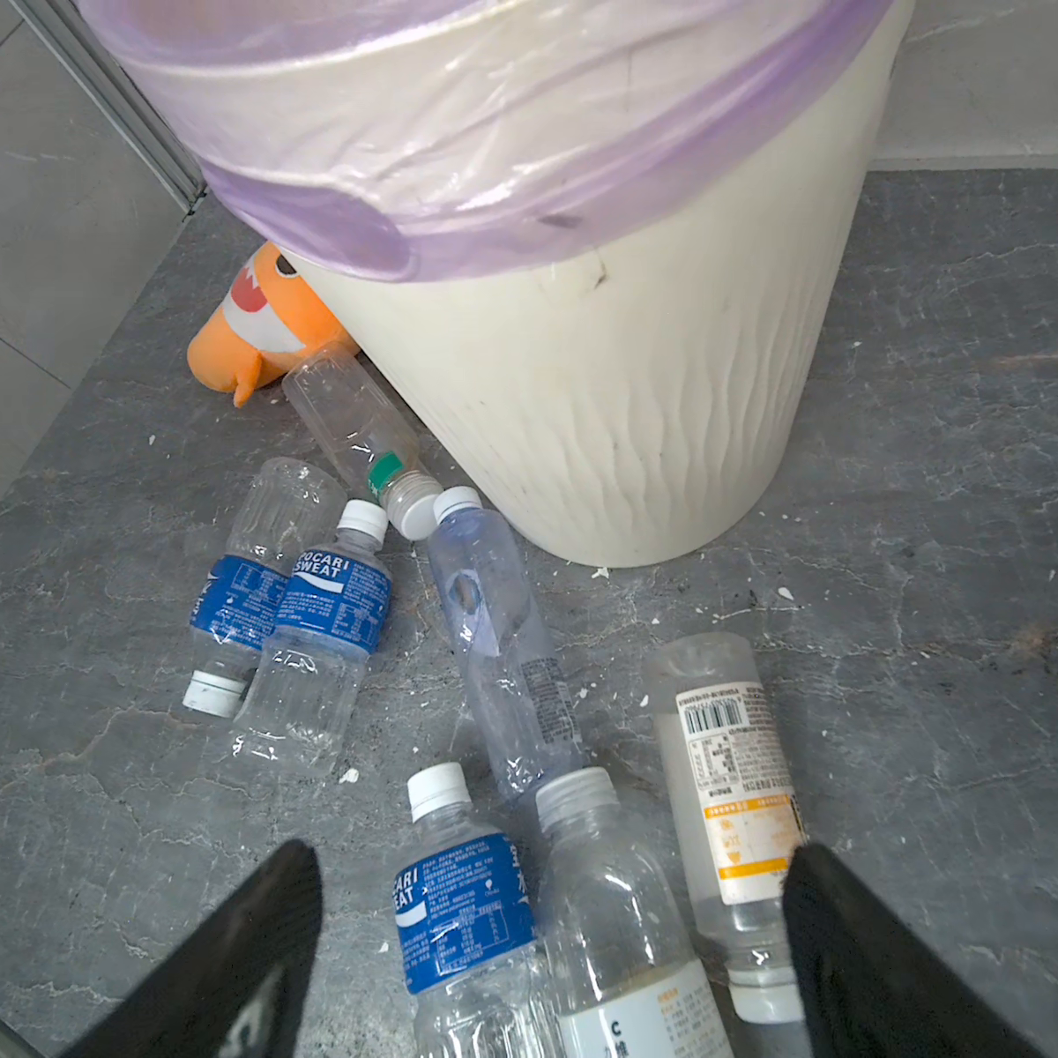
To drag the blue-labelled bottle at <294, 501> away from the centre of the photo, which way should it be pulled, right or left? Answer in JSON.
Answer: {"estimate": "left"}
If a printed copy of the photo were rotated by 180 degrees once, where would the blue-labelled bottle at <294, 501> be, right or left? Answer in JSON.
Answer: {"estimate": "right"}
